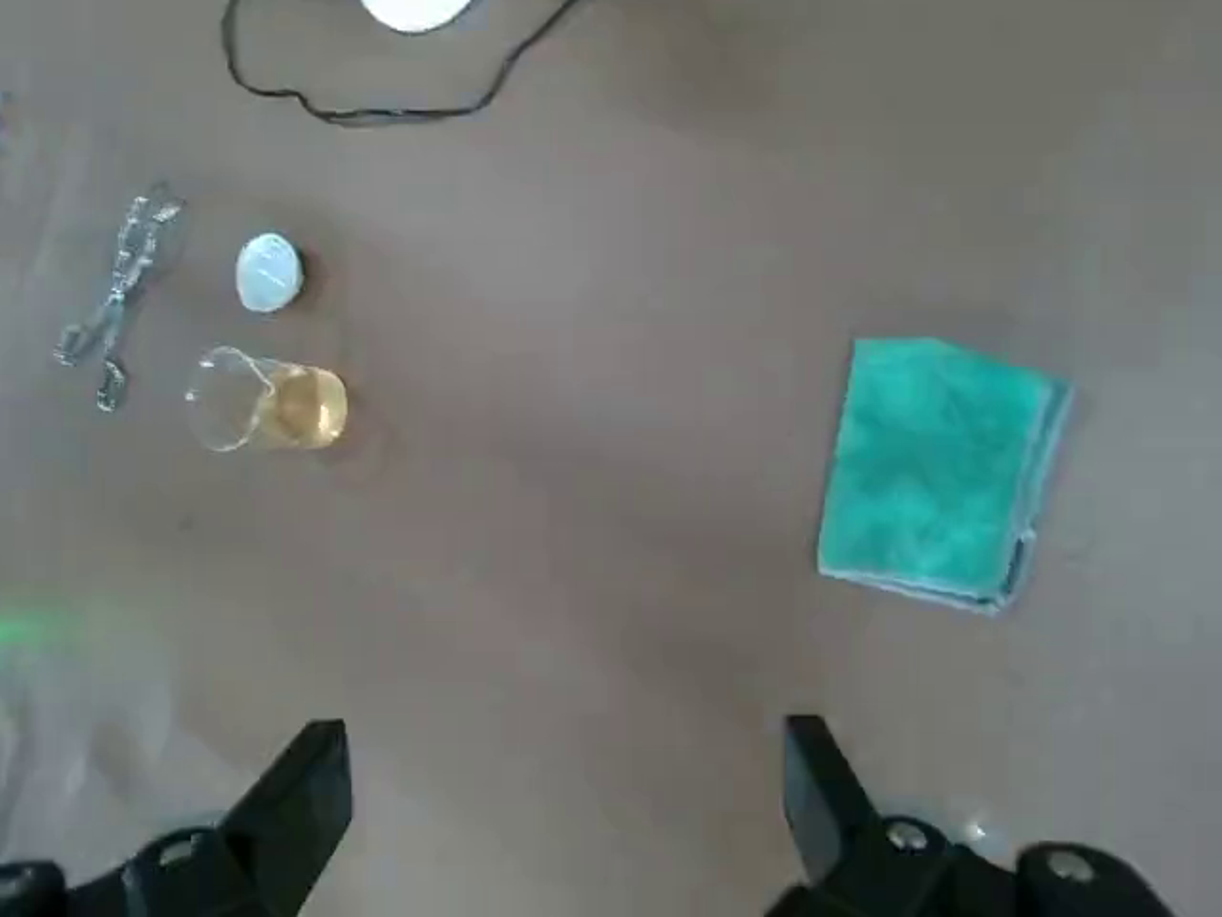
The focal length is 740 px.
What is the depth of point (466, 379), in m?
0.58
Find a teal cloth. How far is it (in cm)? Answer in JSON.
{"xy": [948, 438], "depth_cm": 42.5}
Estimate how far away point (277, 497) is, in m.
0.66
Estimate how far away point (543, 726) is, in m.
0.55
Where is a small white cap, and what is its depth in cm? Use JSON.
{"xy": [270, 262], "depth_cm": 63.7}
